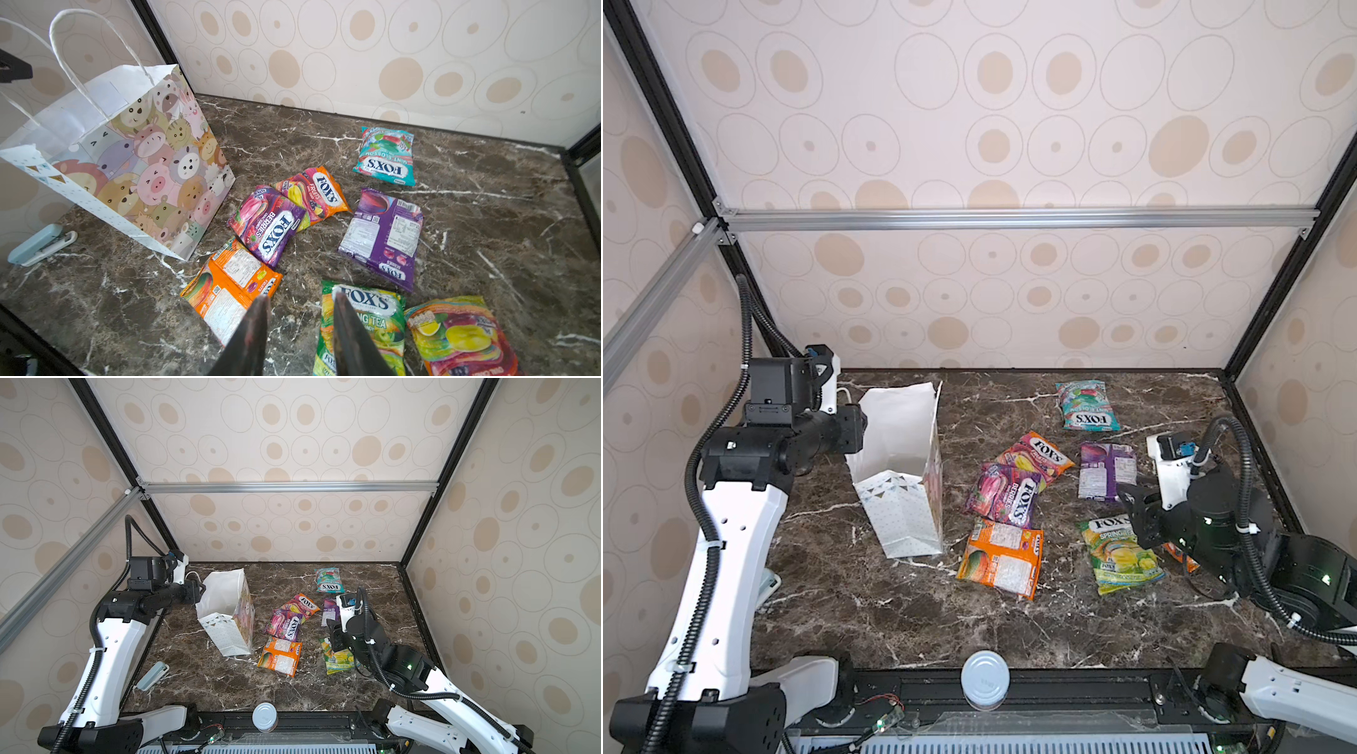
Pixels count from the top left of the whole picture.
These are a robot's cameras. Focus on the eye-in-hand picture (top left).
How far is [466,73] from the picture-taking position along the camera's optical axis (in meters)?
0.483

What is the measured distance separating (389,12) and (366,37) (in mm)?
63

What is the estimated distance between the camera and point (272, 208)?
0.415 m

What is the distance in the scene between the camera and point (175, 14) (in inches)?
25.45

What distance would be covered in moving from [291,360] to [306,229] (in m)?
0.206

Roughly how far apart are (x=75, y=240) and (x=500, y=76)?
1029 millimetres

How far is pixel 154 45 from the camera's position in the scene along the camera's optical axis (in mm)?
717

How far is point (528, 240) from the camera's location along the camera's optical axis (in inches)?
14.98

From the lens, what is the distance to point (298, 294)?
0.373m

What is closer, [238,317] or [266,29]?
[238,317]

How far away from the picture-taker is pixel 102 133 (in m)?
0.249

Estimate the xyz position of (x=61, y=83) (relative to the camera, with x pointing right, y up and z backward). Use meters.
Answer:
(-0.609, 0.242, -0.535)

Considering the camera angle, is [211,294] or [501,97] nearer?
[211,294]

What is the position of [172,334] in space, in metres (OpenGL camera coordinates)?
(-0.220, -0.237, -0.360)

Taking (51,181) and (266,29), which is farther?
(266,29)

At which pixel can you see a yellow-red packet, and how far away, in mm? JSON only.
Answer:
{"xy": [462, 335], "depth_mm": 285}

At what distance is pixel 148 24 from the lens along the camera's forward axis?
0.668 m

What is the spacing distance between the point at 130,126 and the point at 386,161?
0.462 metres
